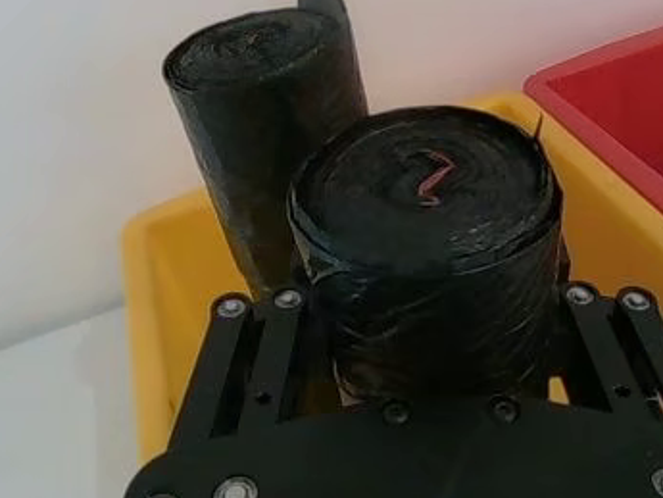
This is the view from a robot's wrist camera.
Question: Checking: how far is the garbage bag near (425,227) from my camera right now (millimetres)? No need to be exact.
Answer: Looking through the camera, the garbage bag near (425,227) is about 127 mm away.

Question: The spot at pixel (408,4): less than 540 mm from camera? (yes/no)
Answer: Yes.

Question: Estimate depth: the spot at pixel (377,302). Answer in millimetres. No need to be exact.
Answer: In this image, the depth of the spot at pixel (377,302) is roughly 127 mm.

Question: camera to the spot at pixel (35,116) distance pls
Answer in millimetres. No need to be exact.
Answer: Measured from the camera, the spot at pixel (35,116) is 338 mm away.

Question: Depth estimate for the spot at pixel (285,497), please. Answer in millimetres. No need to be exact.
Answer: From the viewpoint of this photo, the spot at pixel (285,497) is 105 mm away.

